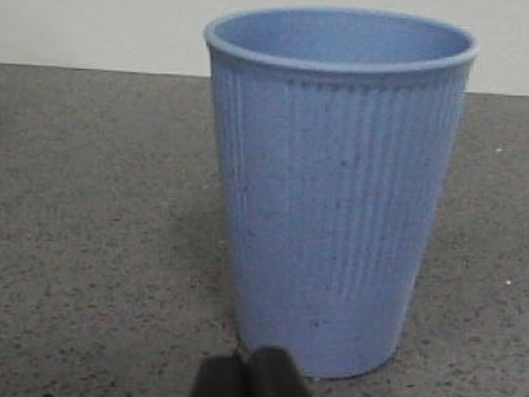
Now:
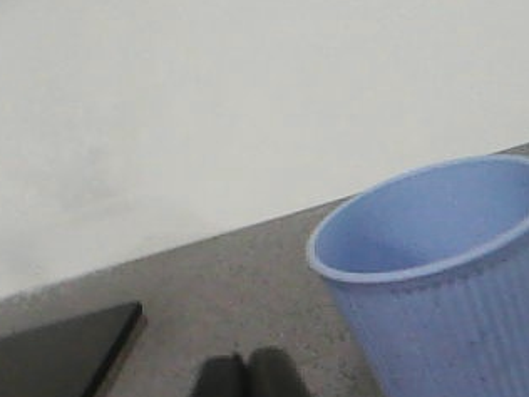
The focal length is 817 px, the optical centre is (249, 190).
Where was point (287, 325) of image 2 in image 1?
[124, 162]
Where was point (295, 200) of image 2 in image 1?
[168, 62]
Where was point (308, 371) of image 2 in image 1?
[135, 203]
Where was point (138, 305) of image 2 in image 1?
out of view
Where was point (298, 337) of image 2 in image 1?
[134, 174]
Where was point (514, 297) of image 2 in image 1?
[402, 130]
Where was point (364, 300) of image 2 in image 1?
[253, 84]
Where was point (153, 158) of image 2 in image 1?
out of view
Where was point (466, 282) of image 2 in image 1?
[365, 94]
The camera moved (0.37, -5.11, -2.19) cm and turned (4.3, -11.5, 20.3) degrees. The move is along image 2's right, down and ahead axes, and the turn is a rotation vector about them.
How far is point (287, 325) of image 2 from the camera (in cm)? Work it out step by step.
In image 1: (124, 162)
Lens distortion: small
With the camera's turn undone = (124, 162) rotated by (-4.3, 11.5, -20.3) degrees = (294, 238)
Parallax in y = 238 − 325 = -87 px
Pixels from centre = 238 − 190 = 48 px
Depth = (focal length × move down − pixels from centre × move ahead) ÷ parallax = (817 × (-5.11) − 48 × (-2.19)) ÷ (-87) = (-4174.87 − (-105.12)) ÷ (-87) = -4069.75 ÷ (-87) = 46.8 cm
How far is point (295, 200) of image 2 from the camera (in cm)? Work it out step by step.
In image 1: (168, 62)
Lens distortion: small
With the camera's turn undone = (168, 62) rotated by (-4.3, 11.5, -20.3) degrees = (301, 130)
Parallax in y = 130 − 200 = -70 px
Pixels from centre = 130 − 190 = -60 px
Depth = (focal length × move down − pixels from centre × move ahead) ÷ parallax = (817 × (-5.11) − (-60) × (-2.19)) ÷ (-70) = (-4174.87 − 131.4) ÷ (-70) = -4306.27 ÷ (-70) = 61.5 cm
